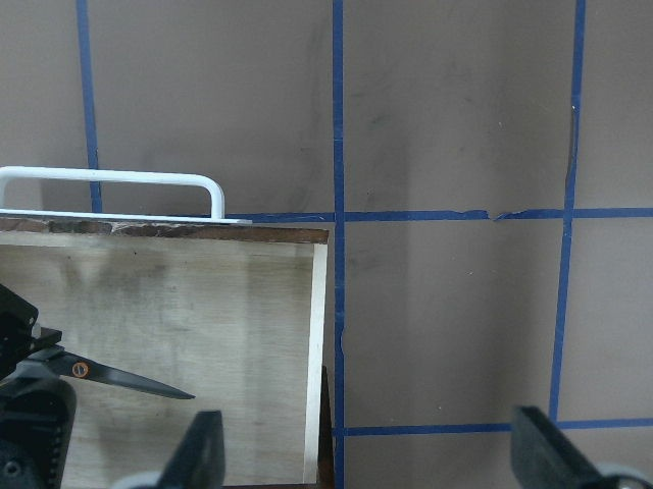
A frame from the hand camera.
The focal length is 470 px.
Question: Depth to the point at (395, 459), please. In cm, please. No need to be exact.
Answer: I'd say 53cm.

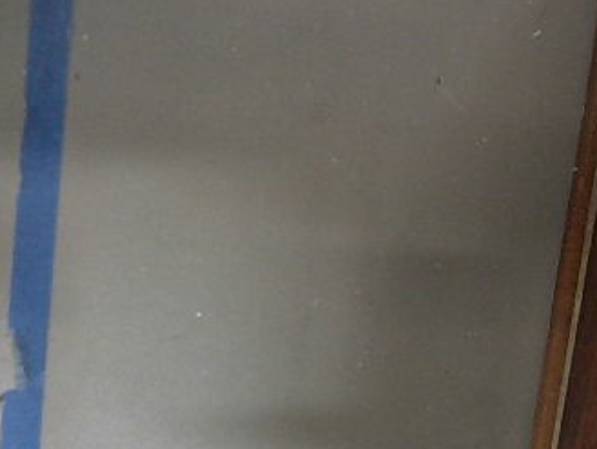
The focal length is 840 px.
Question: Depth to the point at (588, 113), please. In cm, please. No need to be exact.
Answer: I'd say 27cm.

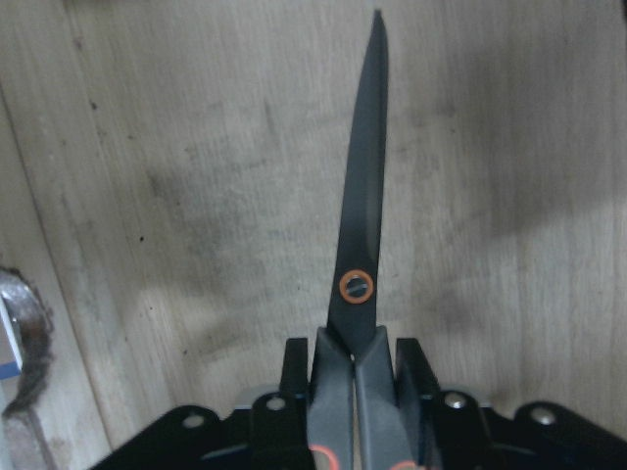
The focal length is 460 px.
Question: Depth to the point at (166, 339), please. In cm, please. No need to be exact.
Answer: I'd say 19cm.

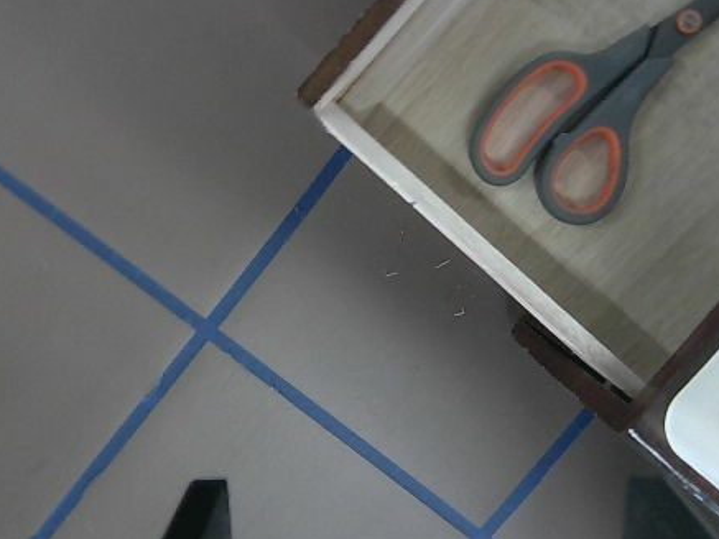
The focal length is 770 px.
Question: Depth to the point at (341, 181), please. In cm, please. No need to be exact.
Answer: I'd say 49cm.

